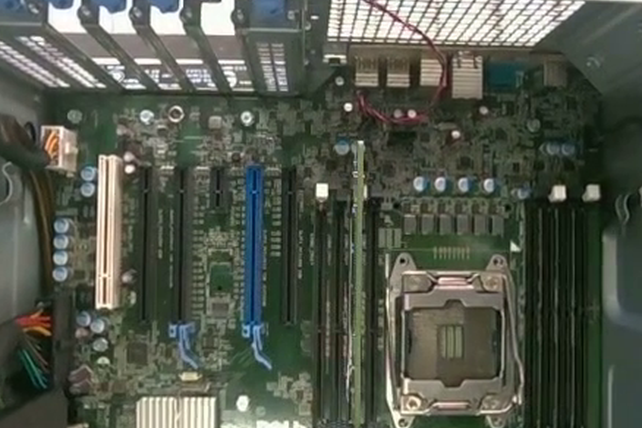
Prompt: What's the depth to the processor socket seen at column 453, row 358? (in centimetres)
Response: About 33.8 centimetres.

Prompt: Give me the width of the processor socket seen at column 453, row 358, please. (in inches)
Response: Somewhere near 3.0 inches.

